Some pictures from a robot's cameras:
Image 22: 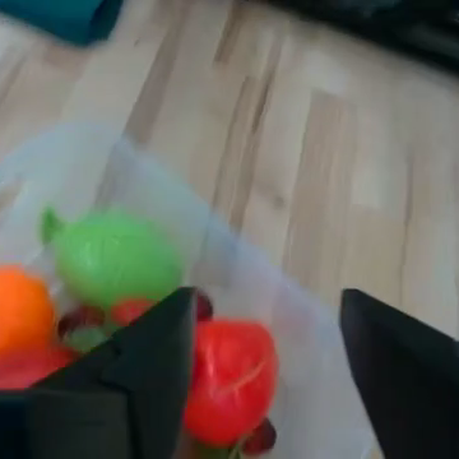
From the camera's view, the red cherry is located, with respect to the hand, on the left.
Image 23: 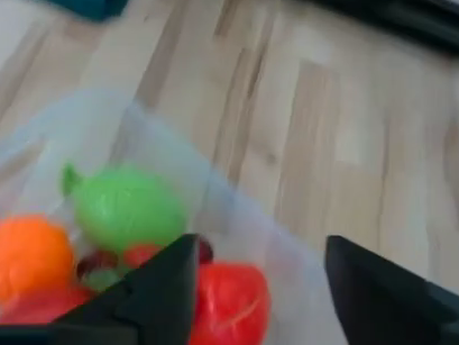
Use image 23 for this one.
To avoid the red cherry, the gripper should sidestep right.
